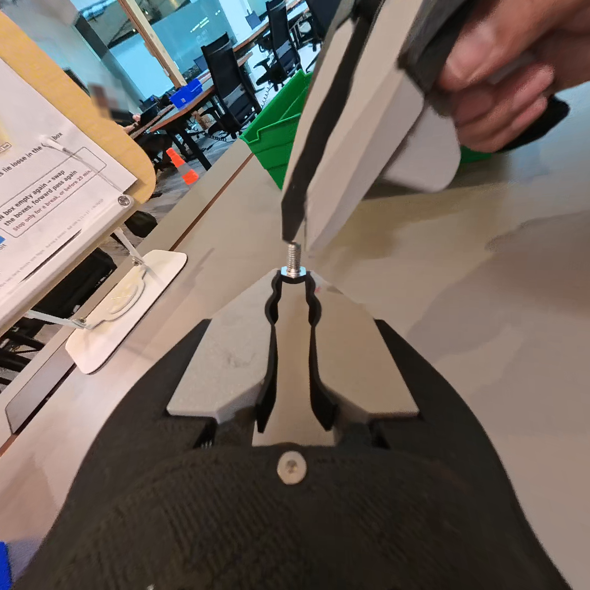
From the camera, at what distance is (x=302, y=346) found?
22.0 centimetres

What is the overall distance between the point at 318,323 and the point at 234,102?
128.97 inches

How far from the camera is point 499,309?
0.17m

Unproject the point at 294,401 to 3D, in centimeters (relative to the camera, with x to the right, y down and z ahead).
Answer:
(0.0, 8.3, 19.3)

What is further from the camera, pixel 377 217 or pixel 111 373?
pixel 111 373

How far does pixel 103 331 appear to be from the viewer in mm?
394

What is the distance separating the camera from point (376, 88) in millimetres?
77

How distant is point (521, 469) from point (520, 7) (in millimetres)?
189

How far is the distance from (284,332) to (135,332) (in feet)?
0.83

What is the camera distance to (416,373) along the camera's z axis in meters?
0.07

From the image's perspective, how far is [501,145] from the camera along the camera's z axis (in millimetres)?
137

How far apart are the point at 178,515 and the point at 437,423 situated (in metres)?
0.06

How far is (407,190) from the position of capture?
279mm

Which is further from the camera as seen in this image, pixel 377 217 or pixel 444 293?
pixel 377 217

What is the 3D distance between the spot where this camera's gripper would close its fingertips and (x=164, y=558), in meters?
0.13

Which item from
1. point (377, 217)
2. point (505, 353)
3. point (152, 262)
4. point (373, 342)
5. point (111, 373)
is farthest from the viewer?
point (152, 262)

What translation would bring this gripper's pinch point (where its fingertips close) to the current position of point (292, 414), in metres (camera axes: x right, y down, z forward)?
(-0.002, 0.106, 0.036)

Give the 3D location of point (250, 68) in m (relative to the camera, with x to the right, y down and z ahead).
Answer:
(-0.893, -4.521, 4.945)

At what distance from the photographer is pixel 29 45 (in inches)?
10.48

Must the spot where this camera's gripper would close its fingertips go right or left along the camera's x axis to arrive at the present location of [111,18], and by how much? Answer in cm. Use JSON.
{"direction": "left", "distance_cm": 356.6}

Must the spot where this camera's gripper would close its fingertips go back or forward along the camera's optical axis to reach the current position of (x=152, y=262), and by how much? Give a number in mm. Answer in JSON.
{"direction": "forward", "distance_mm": 315}

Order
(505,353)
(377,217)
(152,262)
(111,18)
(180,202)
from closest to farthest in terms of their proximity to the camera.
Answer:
(505,353) → (377,217) → (152,262) → (180,202) → (111,18)

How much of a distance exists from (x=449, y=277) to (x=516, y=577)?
0.19 meters

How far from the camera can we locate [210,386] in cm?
7.0

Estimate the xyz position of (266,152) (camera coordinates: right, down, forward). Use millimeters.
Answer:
(-38, -193, 335)

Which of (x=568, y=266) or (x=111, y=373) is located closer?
(x=568, y=266)

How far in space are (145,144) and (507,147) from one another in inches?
201.83
